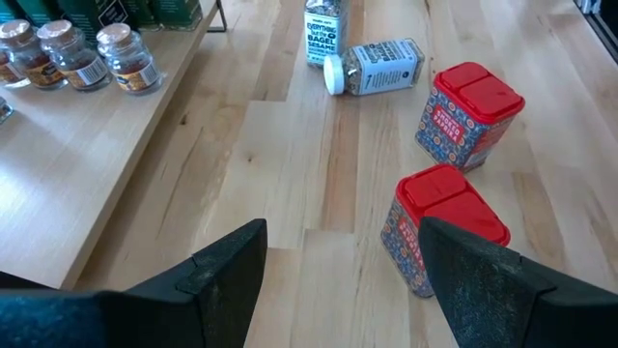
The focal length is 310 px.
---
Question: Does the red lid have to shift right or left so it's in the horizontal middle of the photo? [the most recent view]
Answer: left

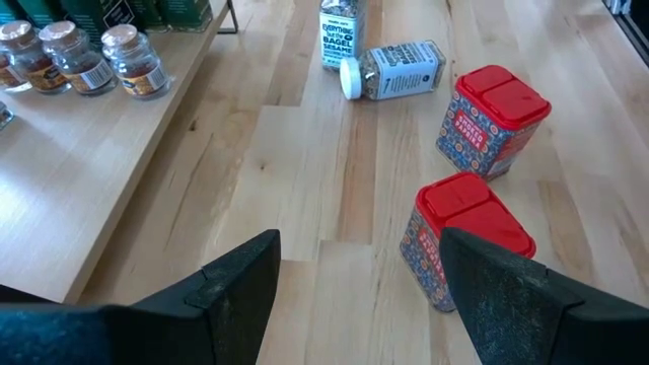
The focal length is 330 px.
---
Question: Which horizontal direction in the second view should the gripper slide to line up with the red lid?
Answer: right

